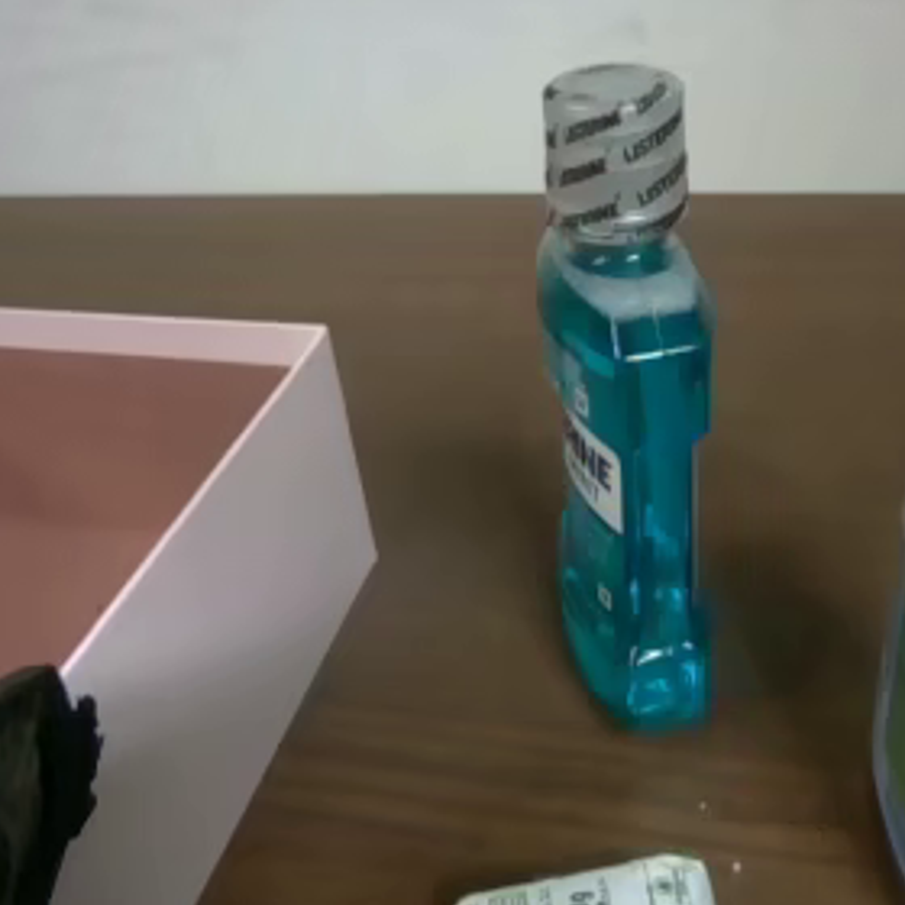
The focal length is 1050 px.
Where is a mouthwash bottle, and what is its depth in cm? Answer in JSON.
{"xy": [622, 289], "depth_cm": 23.1}
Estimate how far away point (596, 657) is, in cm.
29.2
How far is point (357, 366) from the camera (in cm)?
47.6
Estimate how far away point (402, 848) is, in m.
0.267
